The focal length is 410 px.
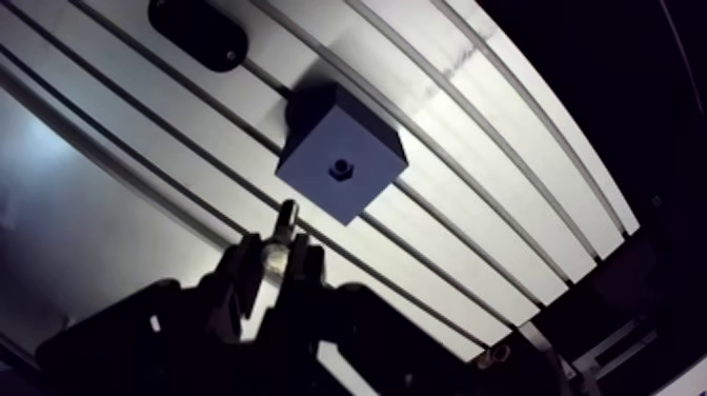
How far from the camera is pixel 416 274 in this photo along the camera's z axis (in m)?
0.454

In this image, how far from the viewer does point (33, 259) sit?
0.431 metres

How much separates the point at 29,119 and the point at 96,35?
129 mm

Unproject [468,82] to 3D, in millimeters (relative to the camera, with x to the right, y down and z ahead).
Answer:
(108, -114, 340)

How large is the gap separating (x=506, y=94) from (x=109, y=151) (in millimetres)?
404

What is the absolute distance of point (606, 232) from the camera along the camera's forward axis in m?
0.428

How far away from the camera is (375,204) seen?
0.406 metres

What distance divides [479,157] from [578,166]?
0.412ft

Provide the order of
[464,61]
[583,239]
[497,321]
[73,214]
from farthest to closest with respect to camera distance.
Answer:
[497,321], [583,239], [73,214], [464,61]

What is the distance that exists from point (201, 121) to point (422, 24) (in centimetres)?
21.9

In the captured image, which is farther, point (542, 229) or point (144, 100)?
point (542, 229)

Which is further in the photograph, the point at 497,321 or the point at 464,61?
the point at 497,321

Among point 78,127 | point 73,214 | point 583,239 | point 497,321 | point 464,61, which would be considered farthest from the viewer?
point 497,321

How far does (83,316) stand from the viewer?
0.484m

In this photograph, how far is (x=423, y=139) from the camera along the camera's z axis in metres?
0.380

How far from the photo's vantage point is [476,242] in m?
0.433

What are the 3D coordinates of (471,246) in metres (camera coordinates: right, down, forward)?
(0.139, 0.043, 0.443)

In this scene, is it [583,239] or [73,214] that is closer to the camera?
[73,214]

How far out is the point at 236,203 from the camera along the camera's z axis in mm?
404

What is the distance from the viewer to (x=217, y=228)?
16.63 inches

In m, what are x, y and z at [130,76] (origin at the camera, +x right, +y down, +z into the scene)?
(-0.209, -0.127, 0.330)

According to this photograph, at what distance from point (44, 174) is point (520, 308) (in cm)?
61.5

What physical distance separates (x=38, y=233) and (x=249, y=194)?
0.308 meters
